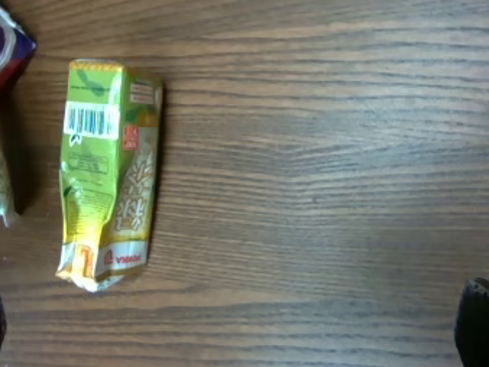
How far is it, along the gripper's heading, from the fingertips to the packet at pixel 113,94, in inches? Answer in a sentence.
In the gripper's forward direction, the gap from the tips to the packet at pixel 113,94 measures 7.2 in.

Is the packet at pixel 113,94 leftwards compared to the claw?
yes

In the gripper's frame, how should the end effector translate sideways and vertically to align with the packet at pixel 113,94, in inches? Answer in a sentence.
Aligning the claw with the packet at pixel 113,94 in the gripper frame takes 2.6 in left and 0.9 in down.

